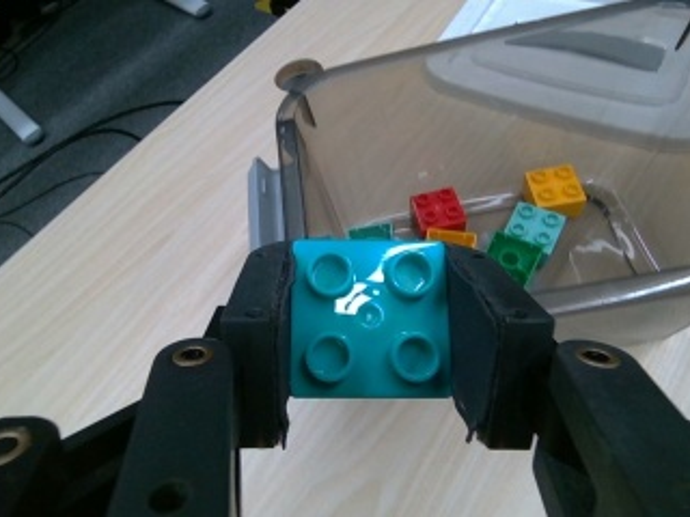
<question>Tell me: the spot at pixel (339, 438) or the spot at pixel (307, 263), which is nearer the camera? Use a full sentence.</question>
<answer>Comparing the spot at pixel (339, 438) with the spot at pixel (307, 263), the nearer to the camera is the spot at pixel (307, 263).</answer>
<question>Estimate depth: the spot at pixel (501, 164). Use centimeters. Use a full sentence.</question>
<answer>The distance between the lens and the spot at pixel (501, 164) is 33.4 cm.</answer>
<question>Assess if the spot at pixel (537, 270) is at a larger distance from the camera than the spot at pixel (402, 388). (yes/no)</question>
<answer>Yes.</answer>
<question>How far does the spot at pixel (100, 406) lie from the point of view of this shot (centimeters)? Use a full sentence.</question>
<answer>The camera is separated from the spot at pixel (100, 406) by 31.8 cm.</answer>
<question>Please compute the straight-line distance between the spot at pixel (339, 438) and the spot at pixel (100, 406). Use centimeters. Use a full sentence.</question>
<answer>The segment joining the spot at pixel (339, 438) and the spot at pixel (100, 406) has a length of 17.0 cm.</answer>
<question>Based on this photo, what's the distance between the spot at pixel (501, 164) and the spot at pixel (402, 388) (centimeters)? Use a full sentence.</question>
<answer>The direct distance between the spot at pixel (501, 164) and the spot at pixel (402, 388) works out to 27.4 cm.</answer>
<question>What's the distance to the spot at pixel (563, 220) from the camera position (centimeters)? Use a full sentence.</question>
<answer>The spot at pixel (563, 220) appears at a camera distance of 31.2 cm.</answer>
